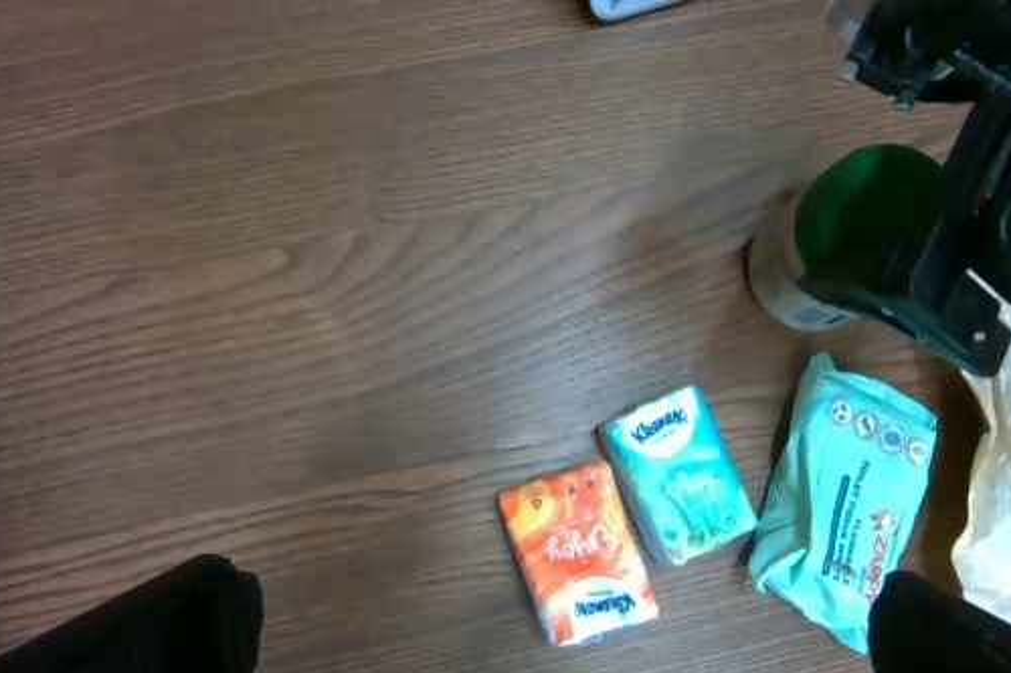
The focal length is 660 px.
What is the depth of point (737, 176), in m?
0.360
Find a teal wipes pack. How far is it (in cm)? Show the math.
Location: (848, 484)
Edge pixels: (800, 608), (881, 384)
Apparent size = sqrt((881 - 800)^2 + (608 - 384)^2) = 238 px
Actual size: about 11.7 cm
Distance = focal length * actual size / apparent size = 660 * 11.7 / 238 = 32.4 cm
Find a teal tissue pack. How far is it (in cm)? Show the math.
Location: (664, 443)
Edge pixels: (647, 405), (709, 550)
Apparent size = sqrt((709 - 647)^2 + (550 - 405)^2) = 158 px
Actual size: about 7.2 cm
Distance = focal length * actual size / apparent size = 660 * 7.2 / 158 = 30.1 cm
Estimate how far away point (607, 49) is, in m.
0.365
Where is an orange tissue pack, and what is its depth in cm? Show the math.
Location: (565, 514)
Edge pixels: (551, 477), (606, 633)
Apparent size = sqrt((606 - 551)^2 + (633 - 477)^2) = 165 px
Actual size: about 7.3 cm
Distance = focal length * actual size / apparent size = 660 * 7.3 / 165 = 29.2 cm
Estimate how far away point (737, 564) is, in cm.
32.7
